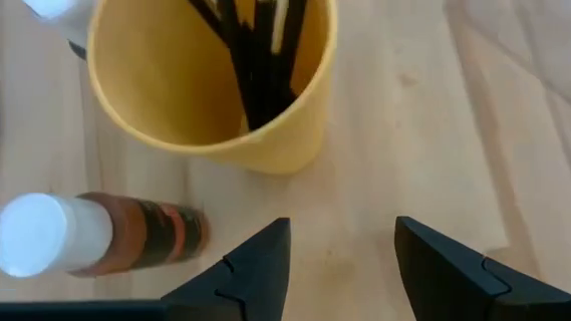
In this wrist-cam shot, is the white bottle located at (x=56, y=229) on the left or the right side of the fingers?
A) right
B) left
B)
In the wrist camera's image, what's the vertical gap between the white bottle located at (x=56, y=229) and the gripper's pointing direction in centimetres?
0.5 cm up
